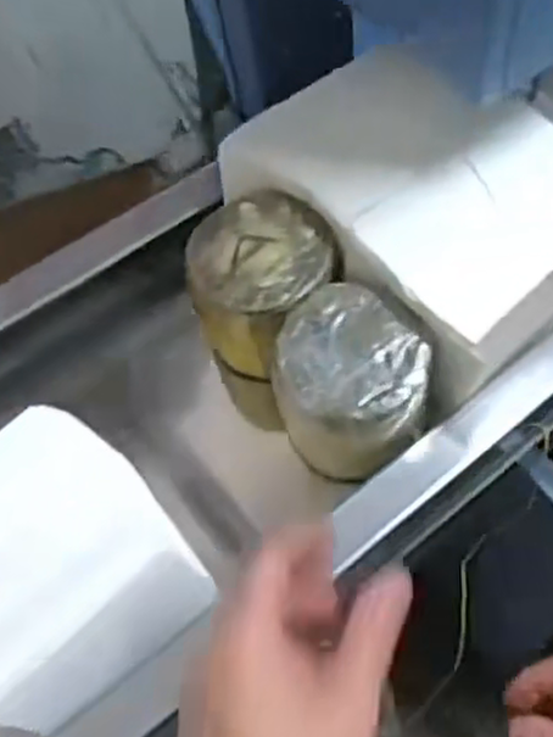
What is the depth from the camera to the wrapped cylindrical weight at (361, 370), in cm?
54.0
